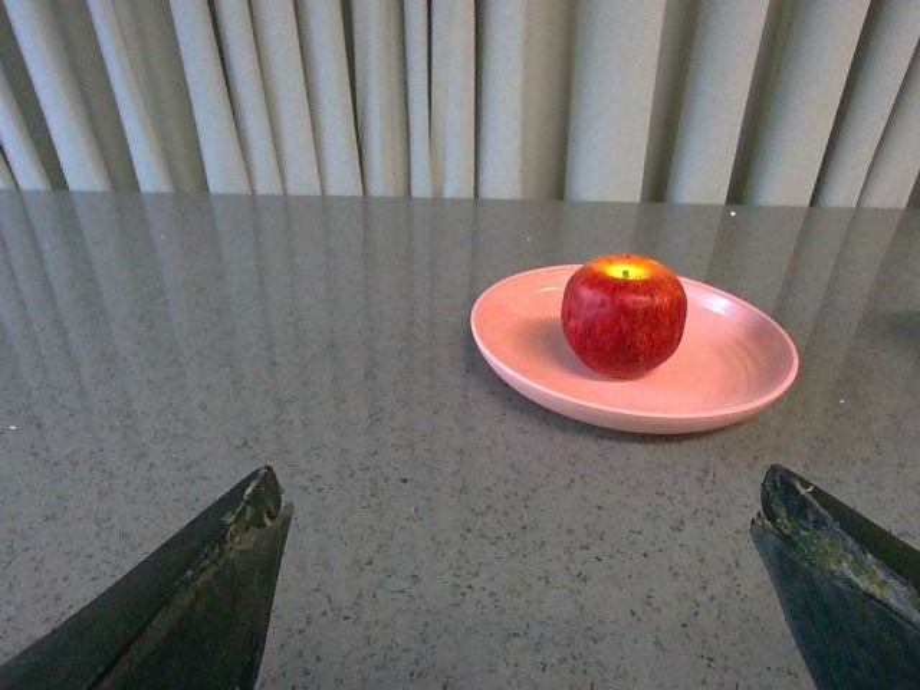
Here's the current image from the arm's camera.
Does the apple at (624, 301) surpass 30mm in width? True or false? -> true
